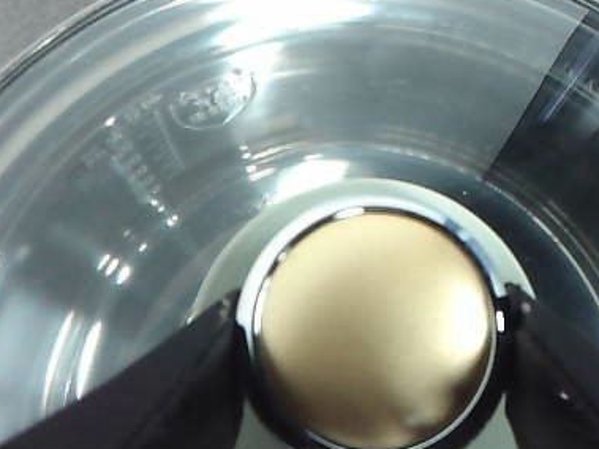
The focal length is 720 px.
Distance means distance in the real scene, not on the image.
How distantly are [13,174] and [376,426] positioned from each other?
13.2cm

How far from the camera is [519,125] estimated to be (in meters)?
0.211

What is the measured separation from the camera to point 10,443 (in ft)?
0.281

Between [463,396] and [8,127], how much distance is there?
0.466 feet

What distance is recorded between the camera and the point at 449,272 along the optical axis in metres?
0.113

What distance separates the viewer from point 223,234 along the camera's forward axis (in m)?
0.232

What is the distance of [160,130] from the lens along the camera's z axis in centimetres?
21.4

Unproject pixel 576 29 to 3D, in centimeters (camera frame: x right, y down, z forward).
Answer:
(7.9, -5.6, 19.5)

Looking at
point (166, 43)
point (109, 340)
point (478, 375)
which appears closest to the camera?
point (478, 375)

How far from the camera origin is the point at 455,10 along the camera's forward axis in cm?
20.2

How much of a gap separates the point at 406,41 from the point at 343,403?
128 mm

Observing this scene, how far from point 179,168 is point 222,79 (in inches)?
1.20

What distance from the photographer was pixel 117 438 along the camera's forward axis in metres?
0.087

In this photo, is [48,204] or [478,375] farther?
[48,204]

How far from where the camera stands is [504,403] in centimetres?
12.6

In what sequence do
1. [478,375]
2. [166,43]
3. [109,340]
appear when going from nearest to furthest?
[478,375] < [166,43] < [109,340]

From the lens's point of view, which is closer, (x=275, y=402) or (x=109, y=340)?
(x=275, y=402)

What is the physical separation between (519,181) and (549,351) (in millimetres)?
123

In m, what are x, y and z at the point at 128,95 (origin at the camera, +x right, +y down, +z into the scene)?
(-0.048, -0.037, 0.206)

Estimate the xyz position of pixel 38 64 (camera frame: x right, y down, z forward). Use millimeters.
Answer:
(-69, -43, 197)

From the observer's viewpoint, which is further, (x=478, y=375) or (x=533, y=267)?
(x=533, y=267)

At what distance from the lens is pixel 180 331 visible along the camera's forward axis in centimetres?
11.7
